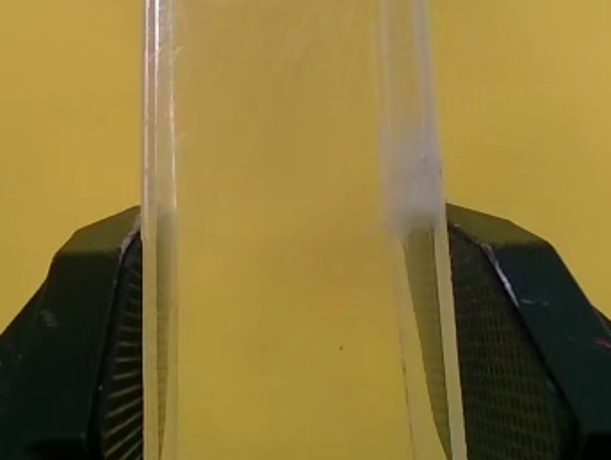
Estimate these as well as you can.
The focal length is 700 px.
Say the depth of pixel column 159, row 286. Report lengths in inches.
3.5 in
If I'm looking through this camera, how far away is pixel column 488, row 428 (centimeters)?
7.8 cm
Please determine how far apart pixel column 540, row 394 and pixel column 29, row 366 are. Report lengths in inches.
1.8 in
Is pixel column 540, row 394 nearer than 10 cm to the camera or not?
yes
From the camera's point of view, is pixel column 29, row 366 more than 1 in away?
yes
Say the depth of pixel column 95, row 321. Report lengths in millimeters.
66 mm
